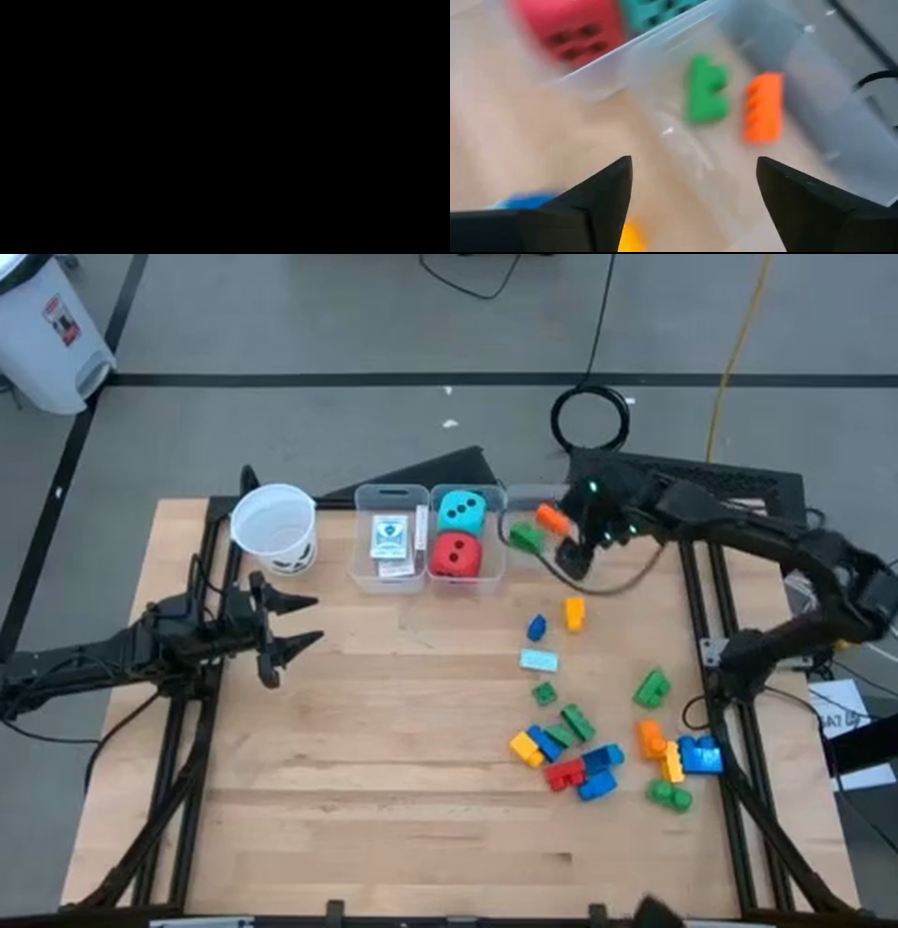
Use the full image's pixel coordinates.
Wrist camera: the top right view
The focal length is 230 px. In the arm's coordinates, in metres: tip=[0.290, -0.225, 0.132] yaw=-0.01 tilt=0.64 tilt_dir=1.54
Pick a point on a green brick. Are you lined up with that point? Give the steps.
Green brick: at (707, 89)
Spot straight below the gripper: (682, 180)
Gap right in the picture: about 0.025 m
Gap up in the picture: about 0.092 m
Picture right, in the arm's axes = (cos(yaw), sin(yaw)) = (cos(-0.01), sin(-0.01)) = (1.000, -0.010)
Picture up, in the arm's axes = (-sin(yaw), cos(yaw)) = (0.010, 1.000)
Move = gap right * picture right + gap up * picture up = 0.025 * (1.000, -0.010) + 0.092 * (0.010, 1.000) = (0.026, 0.092) m
Goal = tip + move = (0.290, -0.225) + (0.026, 0.092) = (0.316, -0.133) m
Length of the move = sqrt(0.026^2 + 0.092^2) = 0.096 m
Lined up (within 0.02 m)? 0.096 >= 0.02, so no
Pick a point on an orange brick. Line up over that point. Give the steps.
Orange brick: at (764, 107)
Spot straight below the gripper: (682, 180)
Gap right in the picture: about 0.084 m
Gap up in the picture: about 0.073 m
Picture right, in the arm's axes = (cos(yaw), sin(yaw)) = (cos(-0.01), sin(-0.01)) = (1.000, -0.010)
Picture up, in the arm's axes = (-sin(yaw), cos(yaw)) = (0.010, 1.000)
Move = gap right * picture right + gap up * picture up = 0.084 * (1.000, -0.010) + 0.073 * (0.010, 1.000) = (0.085, 0.072) m
Goal = tip + move = (0.290, -0.225) + (0.085, 0.072) = (0.375, -0.153) m
Length of the move = sqrt(0.085^2 + 0.072^2) = 0.111 m
Lined up before moving (within 0.02 m)? 0.111 >= 0.02, so no
